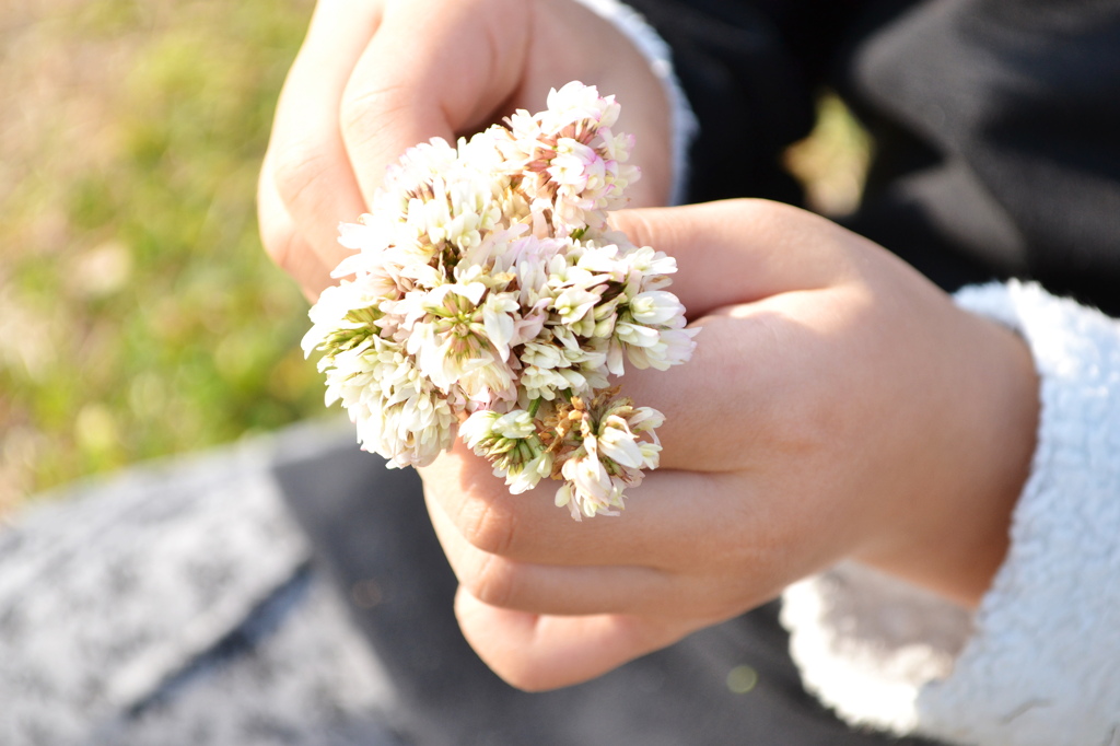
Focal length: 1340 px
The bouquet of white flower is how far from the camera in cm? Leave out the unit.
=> 20.0
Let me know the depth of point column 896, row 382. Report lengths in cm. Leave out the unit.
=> 25.9
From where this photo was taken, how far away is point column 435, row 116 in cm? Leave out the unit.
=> 26.1
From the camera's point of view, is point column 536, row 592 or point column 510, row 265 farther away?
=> point column 536, row 592
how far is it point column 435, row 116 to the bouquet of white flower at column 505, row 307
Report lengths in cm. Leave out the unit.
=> 7.5
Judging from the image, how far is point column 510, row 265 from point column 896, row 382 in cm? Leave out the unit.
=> 9.3
